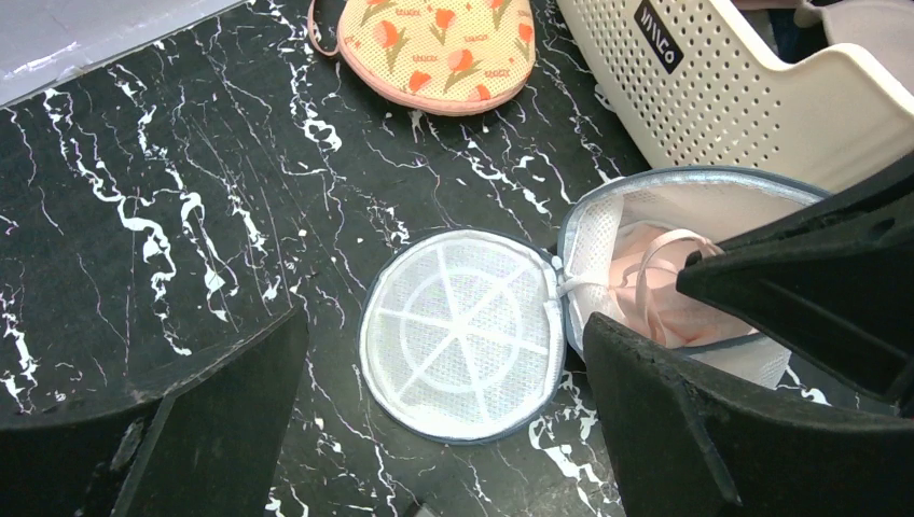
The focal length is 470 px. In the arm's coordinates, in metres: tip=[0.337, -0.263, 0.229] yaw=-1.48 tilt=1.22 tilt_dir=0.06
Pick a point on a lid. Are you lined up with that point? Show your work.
Lid: at (461, 336)
Going straight down, the gripper lands at: (430, 380)
Gap right in the picture ≈ 0.022 m
Gap up in the picture ≈ 0.030 m
Picture right, in the arm's axes = (cos(yaw), sin(yaw)) = (cos(-1.48), sin(-1.48)) = (0.091, -0.996)
Picture up, in the arm's axes = (-sin(yaw), cos(yaw)) = (0.996, 0.091)
Move = gap right * picture right + gap up * picture up = 0.022 * (0.091, -0.996) + 0.030 * (0.996, 0.091) = (0.032, -0.019) m
New position = tip + move = (0.337, -0.263) + (0.032, -0.019) = (0.369, -0.282) m
Length of the move = sqrt(0.032^2 + (-0.019)^2) = 0.037 m
Lined up (within 0.02 m)? 0.037 >= 0.02, so no
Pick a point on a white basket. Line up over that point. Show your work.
White basket: at (807, 121)
Going straight down, the gripper lands at: (430, 380)
Gap right in the picture ≈ 0.209 m
Gap up in the picture ≈ 0.131 m
Picture right, in the arm's axes = (cos(yaw), sin(yaw)) = (cos(-1.48), sin(-1.48)) = (0.091, -0.996)
Picture up, in the arm's axes = (-sin(yaw), cos(yaw)) = (0.996, 0.091)
Move = gap right * picture right + gap up * picture up = 0.209 * (0.091, -0.996) + 0.131 * (0.996, 0.091) = (0.149, -0.196) m
New position = tip + move = (0.337, -0.263) + (0.149, -0.196) = (0.486, -0.459) m
Length of the move = sqrt(0.149^2 + (-0.196)^2) = 0.246 m
Lined up before moving (within 0.02 m)? 0.246 >= 0.02, so no
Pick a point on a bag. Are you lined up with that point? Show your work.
Bag: at (442, 54)
Going straight down, the gripper lands at: (430, 380)
Gap right in the picture ≈ 0.006 m
Gap up in the picture ≈ 0.278 m
Picture right, in the arm's axes = (cos(yaw), sin(yaw)) = (cos(-1.48), sin(-1.48)) = (0.091, -0.996)
Picture up, in the arm's axes = (-sin(yaw), cos(yaw)) = (0.996, 0.091)
Move = gap right * picture right + gap up * picture up = 0.006 * (0.091, -0.996) + 0.278 * (0.996, 0.091) = (0.277, 0.019) m
New position = tip + move = (0.337, -0.263) + (0.277, 0.019) = (0.614, -0.244) m
Length of the move = sqrt(0.277^2 + 0.019^2) = 0.278 m
Lined up (within 0.02 m)? 0.278 >= 0.02, so no
